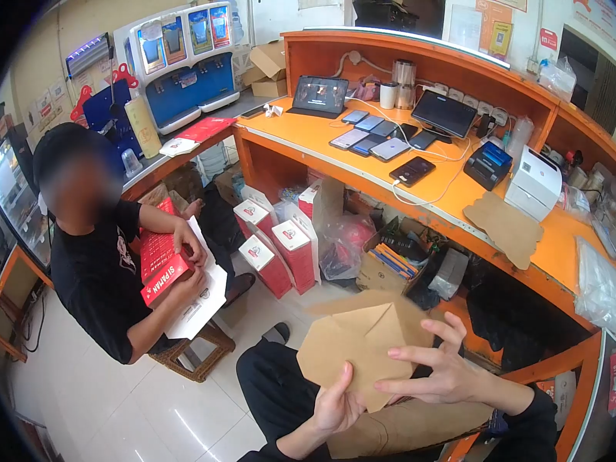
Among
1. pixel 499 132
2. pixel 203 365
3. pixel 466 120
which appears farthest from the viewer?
pixel 203 365

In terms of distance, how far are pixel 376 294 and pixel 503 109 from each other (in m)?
1.11

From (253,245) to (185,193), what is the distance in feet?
3.23

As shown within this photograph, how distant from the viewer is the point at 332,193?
1106 mm

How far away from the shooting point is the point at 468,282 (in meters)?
1.09

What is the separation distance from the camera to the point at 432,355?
16.0 centimetres

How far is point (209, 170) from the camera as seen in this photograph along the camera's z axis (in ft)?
7.54

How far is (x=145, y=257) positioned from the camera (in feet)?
2.20

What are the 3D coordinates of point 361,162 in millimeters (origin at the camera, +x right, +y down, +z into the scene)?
(167, -218, 721)

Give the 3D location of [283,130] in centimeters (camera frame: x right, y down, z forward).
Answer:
(-10.7, -41.6, 92.2)

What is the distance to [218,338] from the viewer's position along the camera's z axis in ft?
3.54

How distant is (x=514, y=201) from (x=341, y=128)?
0.71 metres

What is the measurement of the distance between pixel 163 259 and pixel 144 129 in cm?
72.3

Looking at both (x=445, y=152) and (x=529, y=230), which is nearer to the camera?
(x=529, y=230)

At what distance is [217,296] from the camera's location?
0.65 meters

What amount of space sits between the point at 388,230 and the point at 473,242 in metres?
0.61

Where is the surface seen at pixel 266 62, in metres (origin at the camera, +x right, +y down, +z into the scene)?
(-0.264, -0.956, 1.091)

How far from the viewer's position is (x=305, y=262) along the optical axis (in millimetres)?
1216

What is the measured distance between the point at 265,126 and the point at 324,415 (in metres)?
1.02

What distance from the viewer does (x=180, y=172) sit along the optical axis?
1.66 metres

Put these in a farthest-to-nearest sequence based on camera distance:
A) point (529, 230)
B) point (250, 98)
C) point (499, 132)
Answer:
point (250, 98) → point (499, 132) → point (529, 230)

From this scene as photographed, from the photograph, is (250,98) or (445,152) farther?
(250,98)

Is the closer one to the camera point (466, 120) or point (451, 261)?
point (466, 120)
